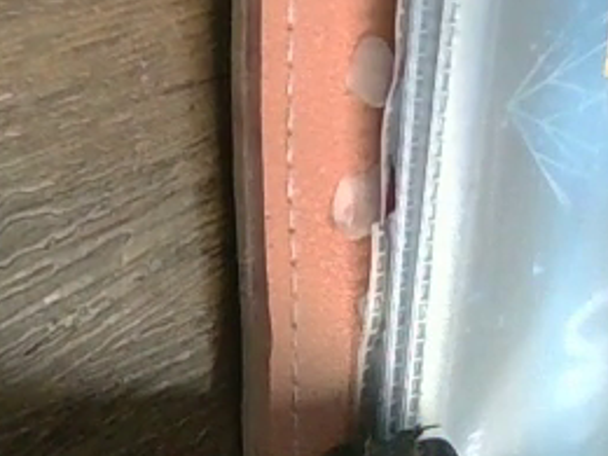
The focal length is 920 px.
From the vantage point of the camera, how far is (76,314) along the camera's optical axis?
71mm

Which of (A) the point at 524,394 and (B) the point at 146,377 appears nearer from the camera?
(B) the point at 146,377

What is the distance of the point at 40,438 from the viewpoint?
71 mm

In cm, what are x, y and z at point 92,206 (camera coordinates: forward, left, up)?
(7.0, 1.6, 0.2)

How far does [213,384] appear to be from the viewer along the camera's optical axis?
8.4cm

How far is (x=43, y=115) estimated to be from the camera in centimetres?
6.5

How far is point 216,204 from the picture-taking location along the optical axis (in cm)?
8.0

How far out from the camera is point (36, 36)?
0.06 m

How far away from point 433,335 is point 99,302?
1.36 inches

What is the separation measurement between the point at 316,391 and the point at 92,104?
3.4 cm

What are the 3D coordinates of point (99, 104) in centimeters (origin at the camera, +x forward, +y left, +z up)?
(6.9, 1.5, 0.9)

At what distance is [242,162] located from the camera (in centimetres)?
7.8

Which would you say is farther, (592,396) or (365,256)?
(592,396)

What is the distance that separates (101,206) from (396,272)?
29 millimetres

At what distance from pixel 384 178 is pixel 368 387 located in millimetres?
21

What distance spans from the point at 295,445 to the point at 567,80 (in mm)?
48

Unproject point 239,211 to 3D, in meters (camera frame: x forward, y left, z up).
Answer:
(0.080, 0.005, 0.001)

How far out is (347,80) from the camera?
0.08 m

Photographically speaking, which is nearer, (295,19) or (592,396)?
(295,19)

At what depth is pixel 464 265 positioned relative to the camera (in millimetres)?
92

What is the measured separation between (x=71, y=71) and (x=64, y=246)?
0.01 meters
